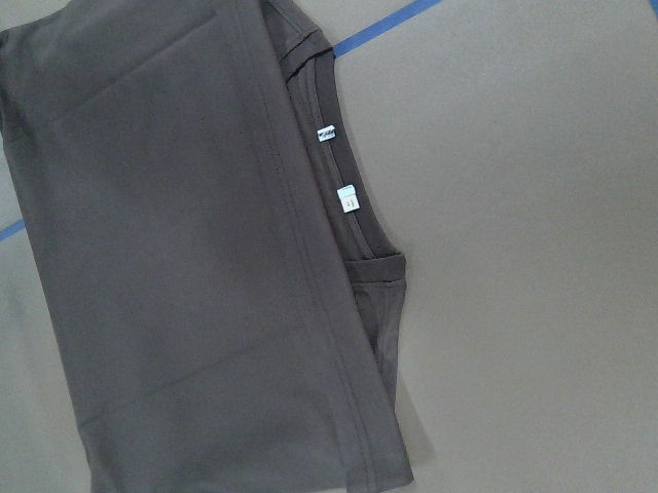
How far back from the lens is the shirt seen at <186, 258> in centimeters? Digits only. 40.9
please estimate depth for the point at <487, 283>
Measure in centimeters. Digits only. 32.8
Roughly how far is the shirt seen at <186, 258> from the point at <209, 45> in the actual scene in centimeters? Digits only. 18.2
I'd like the distance from the camera to the point at <362, 470>. Measure in centimeters. Digits only. 35.6
What's the distance between the point at <487, 283> and the point at <519, 200> in centimeters? Digits only. 6.0
How far does the point at <408, 45> lie from the point of view of this shot in centimeters? Digits only. 34.6
how far between the point at <408, 45> and the point at <239, 345>
Measure in centimeters. Digits only. 26.8
